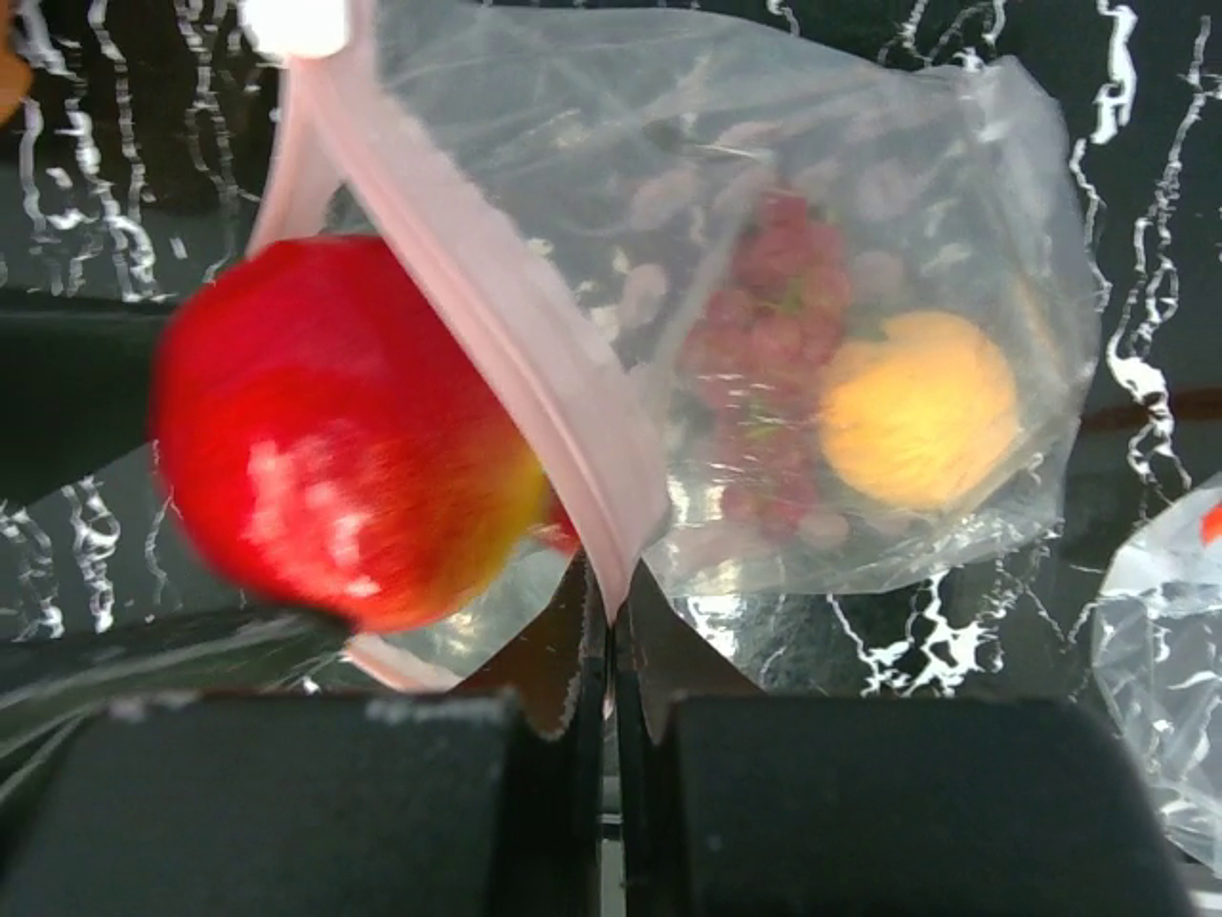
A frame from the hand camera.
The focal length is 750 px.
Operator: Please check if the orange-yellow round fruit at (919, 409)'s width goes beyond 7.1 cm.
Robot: Yes
